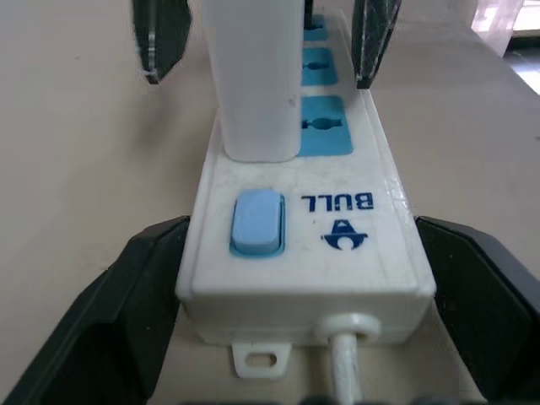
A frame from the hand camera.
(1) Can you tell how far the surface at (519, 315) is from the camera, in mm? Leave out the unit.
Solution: 59
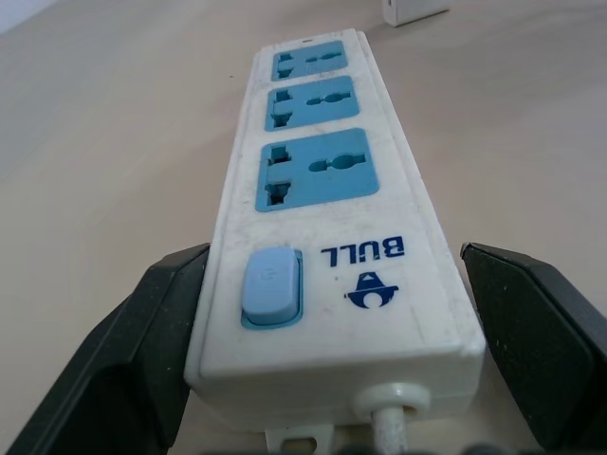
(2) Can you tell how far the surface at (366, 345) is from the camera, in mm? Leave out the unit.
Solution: 65
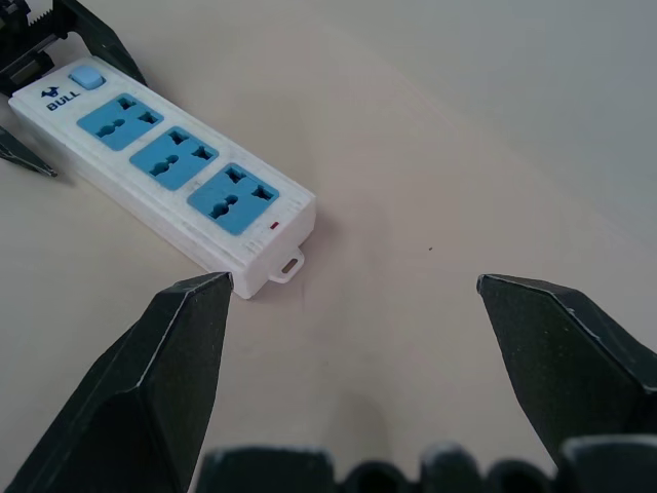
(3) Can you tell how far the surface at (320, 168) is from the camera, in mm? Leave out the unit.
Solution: 249
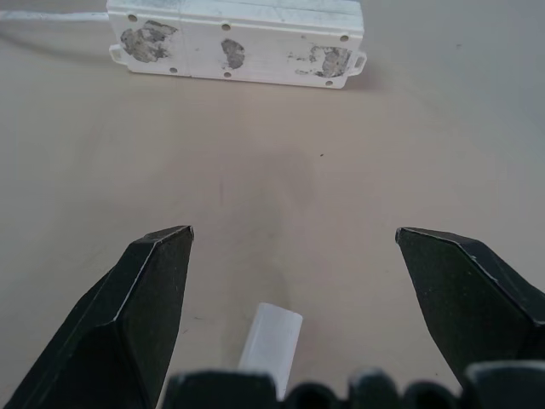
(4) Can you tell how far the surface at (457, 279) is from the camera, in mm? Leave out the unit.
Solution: 74
